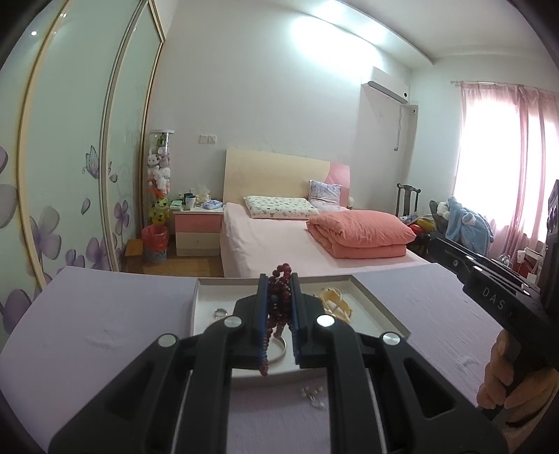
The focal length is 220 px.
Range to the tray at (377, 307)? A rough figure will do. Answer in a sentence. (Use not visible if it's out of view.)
I'd say 1 ft.
